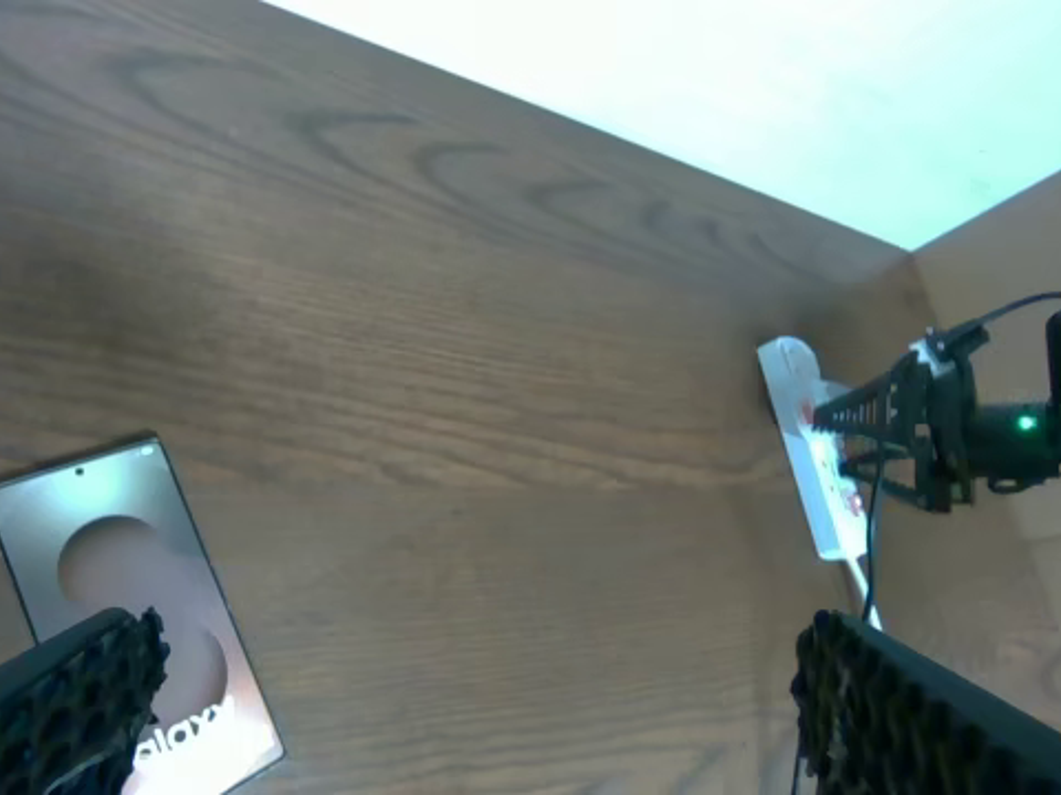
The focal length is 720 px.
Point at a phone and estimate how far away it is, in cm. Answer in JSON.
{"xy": [89, 515], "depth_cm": 31.9}
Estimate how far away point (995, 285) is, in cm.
91.7
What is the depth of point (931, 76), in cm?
68.4
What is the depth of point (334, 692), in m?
0.36
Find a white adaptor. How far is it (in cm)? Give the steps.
Location: (836, 511)
Opposite edges: (791, 339), (865, 586)
Size in the image = √((865 - 791)² + (586 - 339)²) = 258 px
True size ≈ 23.0 cm
Distance = focal length · true size / size in the image = 720 · 23.0 / 258 = 64.2 cm
